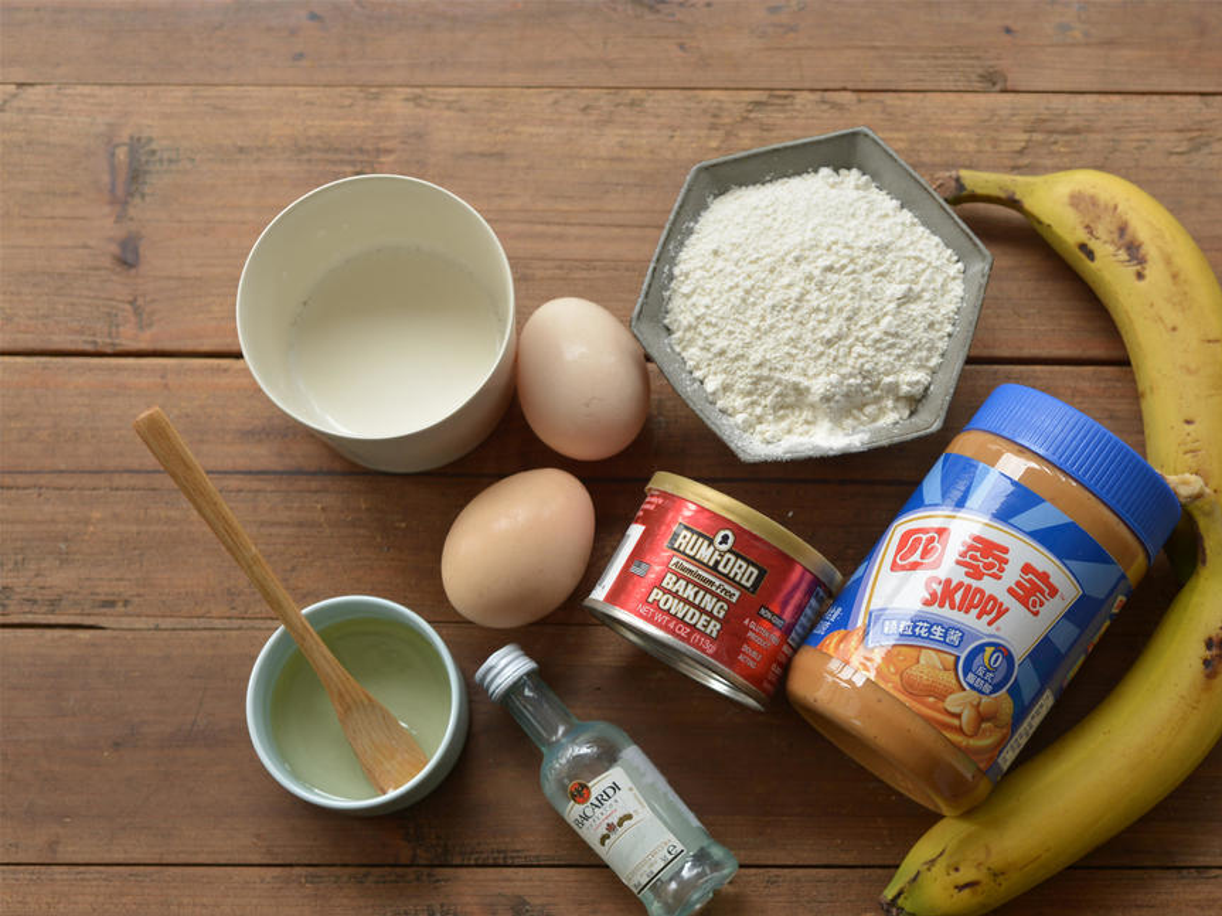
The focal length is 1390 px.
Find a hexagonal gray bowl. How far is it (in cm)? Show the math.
Position in the image: (787, 167)
Edges: (637, 299), (987, 252)
Size in the image = sqrt((987 - 637)^2 + (299 - 252)^2) = 353 px
Physical size: about 11.8 cm
Distance = focal length * physical size / size in the image = 1390 * 11.8 / 353 = 46.5 cm
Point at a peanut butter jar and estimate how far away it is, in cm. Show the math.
Position in the image: (981, 598)
Edges: (863, 763), (1105, 429)
Size in the image = sqrt((1105 - 863)^2 + (763 - 429)^2) = 412 px
Physical size: about 12.5 cm
Distance = focal length * physical size / size in the image = 1390 * 12.5 / 412 = 42.2 cm
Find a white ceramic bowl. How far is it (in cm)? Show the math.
Position in the image: (383, 322)
Edges: (306, 196), (462, 453)
Size in the image = sqrt((462 - 306)^2 + (453 - 196)^2) = 301 px
Physical size: about 10.3 cm
Distance = focal length * physical size / size in the image = 1390 * 10.3 / 301 = 47.6 cm
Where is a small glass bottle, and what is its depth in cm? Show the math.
Position in the image: (612, 794)
Edges: (490, 657), (704, 902)
Size in the image = sqrt((704 - 490)^2 + (902 - 657)^2) = 325 px
Physical size: about 10.8 cm
Distance = focal length * physical size / size in the image = 1390 * 10.8 / 325 = 46.2 cm
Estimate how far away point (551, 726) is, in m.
0.47
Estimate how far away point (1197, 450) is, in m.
0.46
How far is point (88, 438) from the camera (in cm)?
49.4
